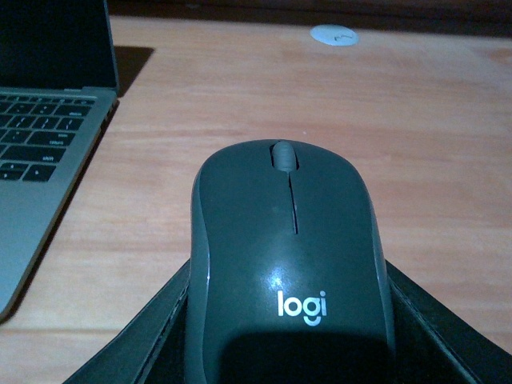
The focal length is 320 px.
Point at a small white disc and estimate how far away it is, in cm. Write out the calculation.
Position in the image: (335, 34)
Edges: (310, 35), (358, 35)
Size in pixels = 358 - 310 = 48 px
Actual size ≈ 7.3 cm
Distance from the camera = focal length * actual size / size in pixels = 320 * 7.3 / 48 = 48.7 cm
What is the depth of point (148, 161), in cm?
25.5
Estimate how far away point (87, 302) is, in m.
0.174
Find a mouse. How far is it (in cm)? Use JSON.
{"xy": [288, 225], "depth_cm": 8.1}
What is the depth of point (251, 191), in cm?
8.8
